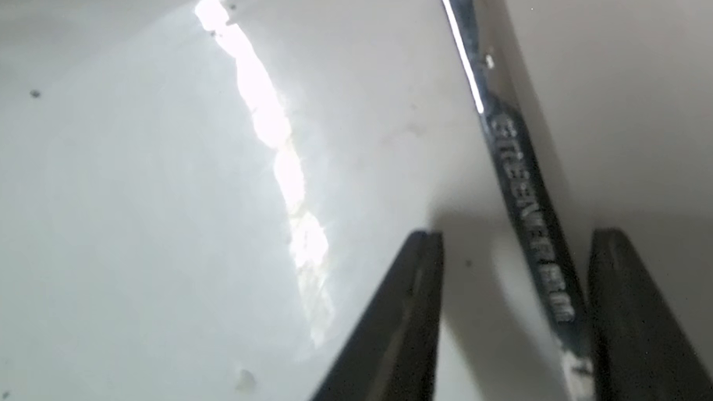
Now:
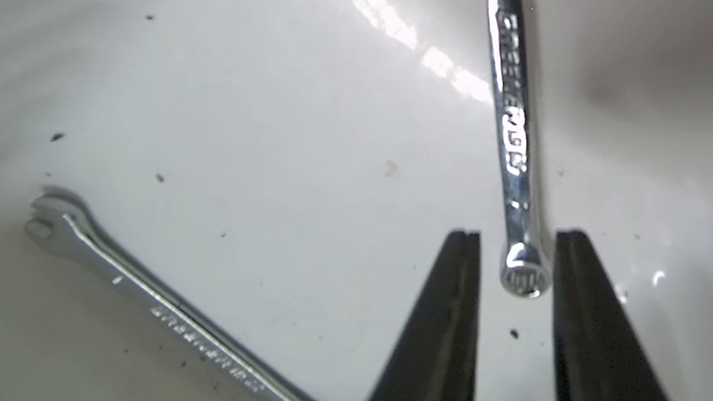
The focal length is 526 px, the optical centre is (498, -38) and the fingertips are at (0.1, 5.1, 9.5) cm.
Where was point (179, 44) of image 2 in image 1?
[50, 136]
